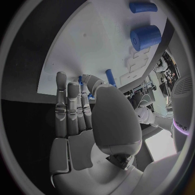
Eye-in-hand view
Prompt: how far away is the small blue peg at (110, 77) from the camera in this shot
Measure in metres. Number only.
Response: 0.126

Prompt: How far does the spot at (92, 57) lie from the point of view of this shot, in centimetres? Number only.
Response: 9.3

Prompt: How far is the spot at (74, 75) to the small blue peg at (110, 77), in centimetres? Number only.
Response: 8.3

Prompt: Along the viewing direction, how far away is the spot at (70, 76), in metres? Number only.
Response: 0.108

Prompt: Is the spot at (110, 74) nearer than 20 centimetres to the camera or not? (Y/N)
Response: Y

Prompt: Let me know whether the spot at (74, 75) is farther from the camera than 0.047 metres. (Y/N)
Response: Y

